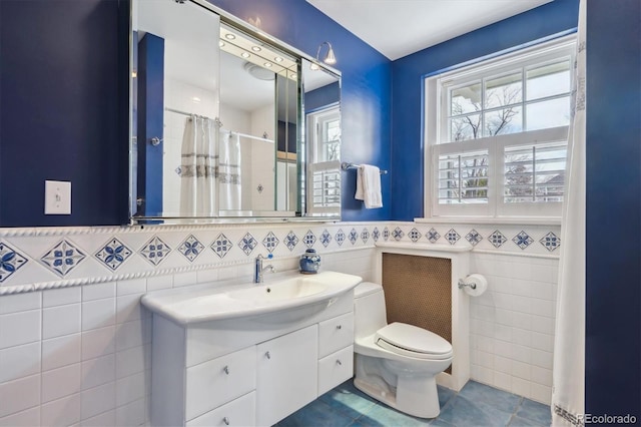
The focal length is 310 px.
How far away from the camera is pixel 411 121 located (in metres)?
2.55

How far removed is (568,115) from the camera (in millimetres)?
1908

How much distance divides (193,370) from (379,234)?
1.75m

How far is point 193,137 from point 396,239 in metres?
1.77

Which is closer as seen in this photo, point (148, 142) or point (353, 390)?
point (148, 142)

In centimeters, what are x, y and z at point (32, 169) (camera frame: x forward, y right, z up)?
(104, -96, 14)

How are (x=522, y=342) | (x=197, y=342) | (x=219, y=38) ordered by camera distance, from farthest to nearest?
(x=522, y=342), (x=219, y=38), (x=197, y=342)

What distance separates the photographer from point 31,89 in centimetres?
104

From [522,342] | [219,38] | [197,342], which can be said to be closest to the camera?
[197,342]

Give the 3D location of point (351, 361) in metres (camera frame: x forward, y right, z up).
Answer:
(1.70, 0.17, -0.80)

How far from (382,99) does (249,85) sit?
131 cm

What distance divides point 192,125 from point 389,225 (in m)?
1.73

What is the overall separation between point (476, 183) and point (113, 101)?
2.18m

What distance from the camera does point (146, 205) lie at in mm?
1262

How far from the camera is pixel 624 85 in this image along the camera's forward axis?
0.87 meters

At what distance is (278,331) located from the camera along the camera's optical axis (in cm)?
132

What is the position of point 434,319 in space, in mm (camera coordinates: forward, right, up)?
(2211, 801, -744)

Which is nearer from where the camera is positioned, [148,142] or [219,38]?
[148,142]

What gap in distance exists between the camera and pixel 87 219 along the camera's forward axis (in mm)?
1146

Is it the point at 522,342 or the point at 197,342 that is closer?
the point at 197,342

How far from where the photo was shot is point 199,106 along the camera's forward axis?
143cm

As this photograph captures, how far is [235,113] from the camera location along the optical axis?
5.22 ft

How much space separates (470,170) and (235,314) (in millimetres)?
1938
